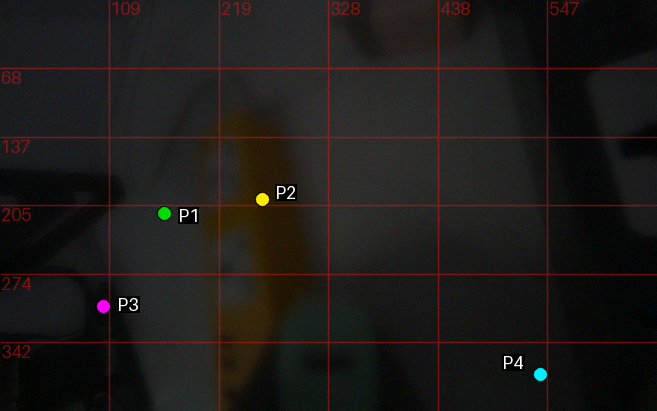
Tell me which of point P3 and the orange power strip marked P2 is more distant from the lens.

point P3

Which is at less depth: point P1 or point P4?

point P4

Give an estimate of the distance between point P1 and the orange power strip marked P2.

18.6 centimeters

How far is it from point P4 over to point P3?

41.5 centimeters

